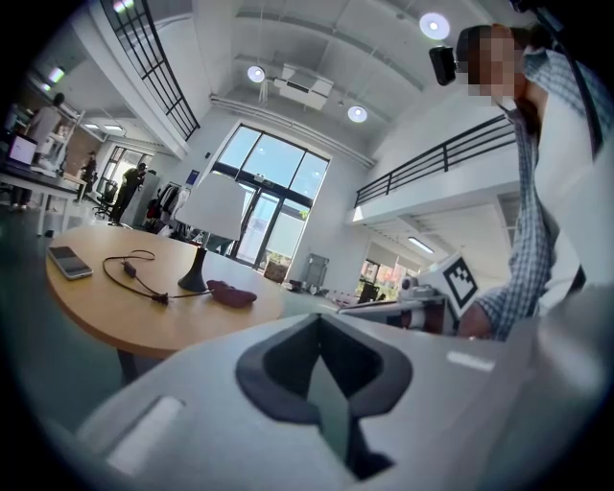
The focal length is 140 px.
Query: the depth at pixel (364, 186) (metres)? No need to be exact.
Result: 4.18m
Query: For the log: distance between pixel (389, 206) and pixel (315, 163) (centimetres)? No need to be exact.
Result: 279cm
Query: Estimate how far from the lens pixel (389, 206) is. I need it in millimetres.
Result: 2600mm
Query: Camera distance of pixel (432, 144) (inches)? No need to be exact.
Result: 79in
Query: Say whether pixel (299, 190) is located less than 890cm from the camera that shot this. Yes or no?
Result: yes
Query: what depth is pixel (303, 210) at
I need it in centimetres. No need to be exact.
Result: 425cm
